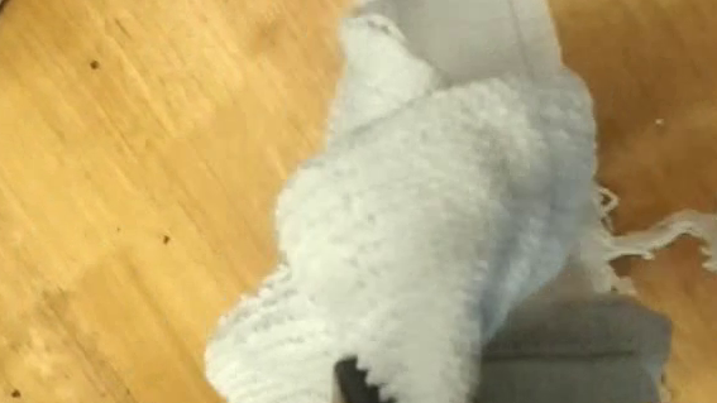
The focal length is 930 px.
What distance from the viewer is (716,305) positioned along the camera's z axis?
40.1 centimetres

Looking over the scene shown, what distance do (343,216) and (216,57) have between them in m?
0.289

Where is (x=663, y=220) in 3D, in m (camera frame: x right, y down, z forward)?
(0.122, 0.009, 0.399)

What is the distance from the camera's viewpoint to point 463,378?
14.7 cm

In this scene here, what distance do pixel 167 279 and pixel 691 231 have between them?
243 mm

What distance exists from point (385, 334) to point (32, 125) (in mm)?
368

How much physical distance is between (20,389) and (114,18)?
21.9 cm

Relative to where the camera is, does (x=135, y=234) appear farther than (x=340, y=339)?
Yes

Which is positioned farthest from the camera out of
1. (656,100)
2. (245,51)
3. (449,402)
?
(245,51)

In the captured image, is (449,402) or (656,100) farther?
(656,100)

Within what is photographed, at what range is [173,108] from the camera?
448 mm

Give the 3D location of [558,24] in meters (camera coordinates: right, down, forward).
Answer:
(0.078, -0.070, 0.396)

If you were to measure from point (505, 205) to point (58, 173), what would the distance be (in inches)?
14.16

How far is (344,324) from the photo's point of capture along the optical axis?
0.160 m

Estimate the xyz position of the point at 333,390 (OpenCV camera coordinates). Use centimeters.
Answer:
(-0.5, 3.4, 16.3)

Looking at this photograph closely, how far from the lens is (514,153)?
6.56 inches

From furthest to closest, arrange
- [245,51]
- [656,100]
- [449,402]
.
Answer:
[245,51], [656,100], [449,402]

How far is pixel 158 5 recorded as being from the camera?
0.441 meters

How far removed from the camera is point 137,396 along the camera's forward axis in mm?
487

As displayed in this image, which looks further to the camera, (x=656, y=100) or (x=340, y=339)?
(x=656, y=100)

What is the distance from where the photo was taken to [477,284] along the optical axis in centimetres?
15.6

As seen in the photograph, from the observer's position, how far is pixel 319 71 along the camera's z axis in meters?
0.426
